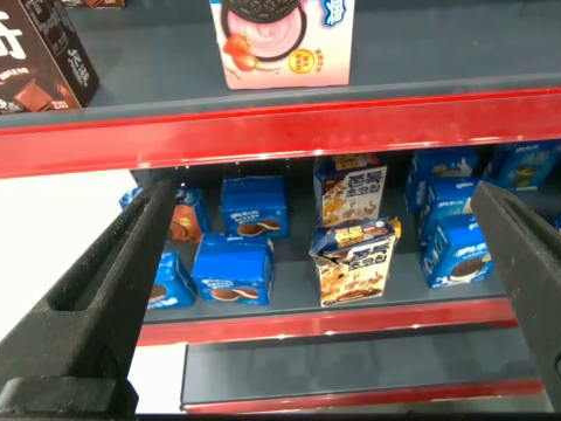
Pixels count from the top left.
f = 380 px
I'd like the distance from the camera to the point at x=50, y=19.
25.8 cm
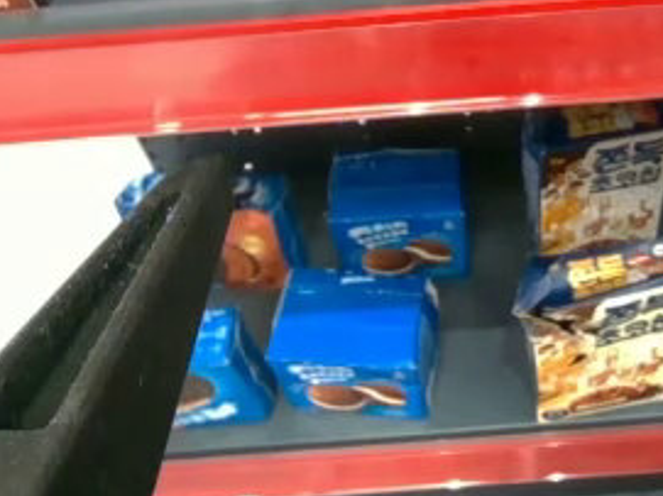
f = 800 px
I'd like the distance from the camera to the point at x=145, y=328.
10.2 cm
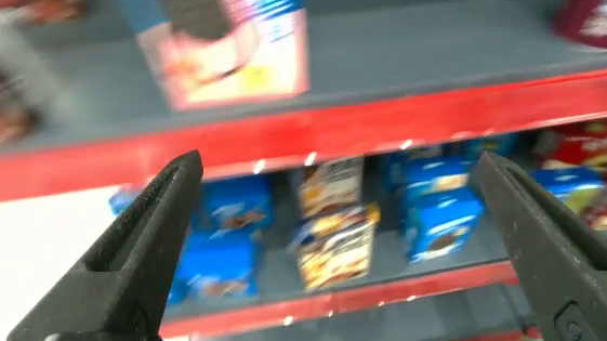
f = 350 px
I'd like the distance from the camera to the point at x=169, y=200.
10.1 cm
